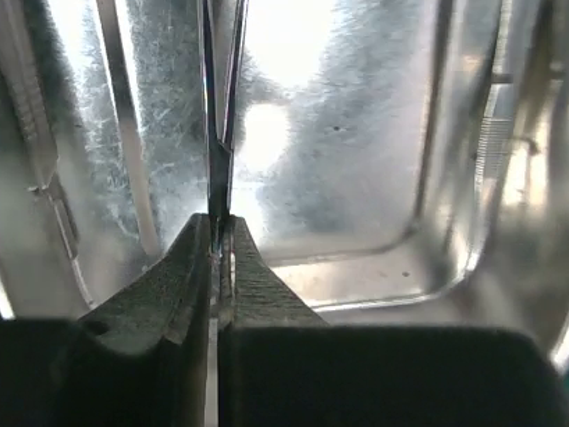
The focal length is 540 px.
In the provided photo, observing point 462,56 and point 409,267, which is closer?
point 462,56

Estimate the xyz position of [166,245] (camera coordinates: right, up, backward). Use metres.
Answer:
(-0.038, -0.010, -0.174)

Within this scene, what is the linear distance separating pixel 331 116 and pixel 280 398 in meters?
0.130

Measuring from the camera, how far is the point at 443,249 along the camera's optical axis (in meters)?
0.194

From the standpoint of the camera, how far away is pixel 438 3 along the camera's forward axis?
0.460ft

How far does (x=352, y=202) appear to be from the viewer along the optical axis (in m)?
0.175

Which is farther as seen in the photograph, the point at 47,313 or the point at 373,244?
the point at 373,244

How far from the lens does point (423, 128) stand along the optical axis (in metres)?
0.163

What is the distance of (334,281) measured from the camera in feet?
0.637

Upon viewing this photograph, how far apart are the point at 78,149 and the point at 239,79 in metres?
0.050

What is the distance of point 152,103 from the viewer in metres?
0.144

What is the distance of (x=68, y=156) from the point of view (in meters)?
0.148

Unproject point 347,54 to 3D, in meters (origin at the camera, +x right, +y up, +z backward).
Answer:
(0.017, 0.043, -0.145)

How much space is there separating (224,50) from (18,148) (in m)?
0.060

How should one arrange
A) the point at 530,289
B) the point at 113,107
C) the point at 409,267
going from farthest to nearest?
the point at 409,267
the point at 530,289
the point at 113,107

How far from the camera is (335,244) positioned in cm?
18.5

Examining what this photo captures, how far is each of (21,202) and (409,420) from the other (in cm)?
13.3

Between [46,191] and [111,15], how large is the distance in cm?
5.5

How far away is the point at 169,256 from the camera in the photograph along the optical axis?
11.2 cm

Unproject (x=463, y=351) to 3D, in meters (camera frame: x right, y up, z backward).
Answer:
(0.011, -0.008, -0.034)

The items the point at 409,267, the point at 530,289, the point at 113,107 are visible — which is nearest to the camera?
the point at 113,107

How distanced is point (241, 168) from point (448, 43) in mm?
68

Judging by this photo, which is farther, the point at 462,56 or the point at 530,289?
the point at 530,289
